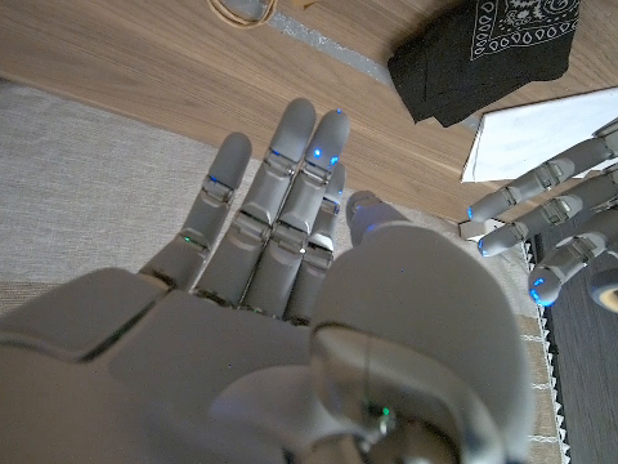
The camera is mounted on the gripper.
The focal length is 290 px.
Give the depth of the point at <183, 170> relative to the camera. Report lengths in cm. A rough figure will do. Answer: about 49 cm
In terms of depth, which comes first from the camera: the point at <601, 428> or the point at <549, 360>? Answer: the point at <549, 360>
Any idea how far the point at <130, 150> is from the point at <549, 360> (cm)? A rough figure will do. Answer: about 111 cm
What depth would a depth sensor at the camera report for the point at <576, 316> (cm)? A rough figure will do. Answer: about 156 cm
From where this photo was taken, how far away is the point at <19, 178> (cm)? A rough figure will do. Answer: about 37 cm
